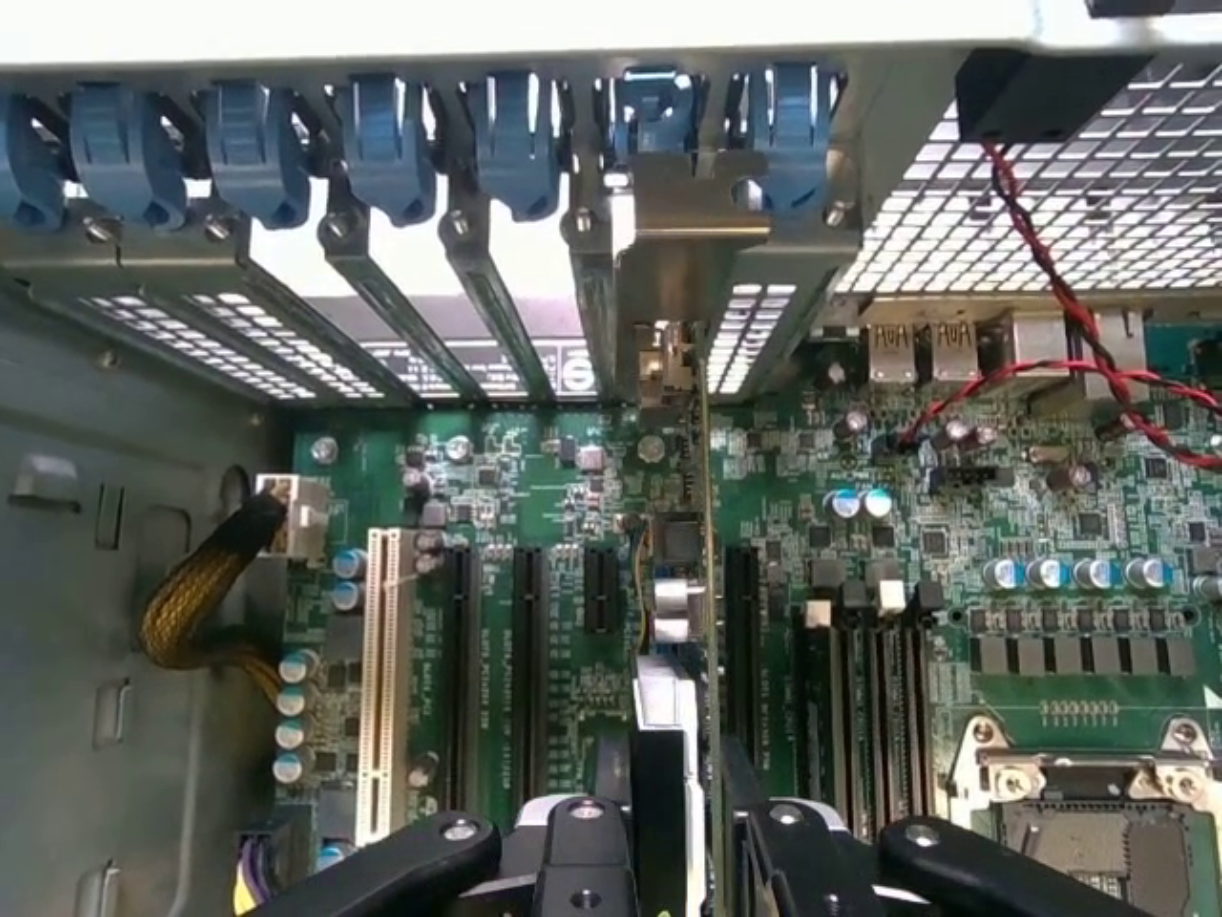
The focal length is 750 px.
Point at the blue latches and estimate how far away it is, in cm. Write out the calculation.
Pixel: (518, 134)
Endpoints: (478, 150), (552, 142)
Apparent size = sqrt((552 - 478)^2 + (150 - 142)^2) = 74 px
Actual size ≈ 1.1 cm
Depth = focal length * actual size / apparent size = 750 * 1.1 / 74 = 11.1 cm
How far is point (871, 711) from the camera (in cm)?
21.2
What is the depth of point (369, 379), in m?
0.203
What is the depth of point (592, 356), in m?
0.184
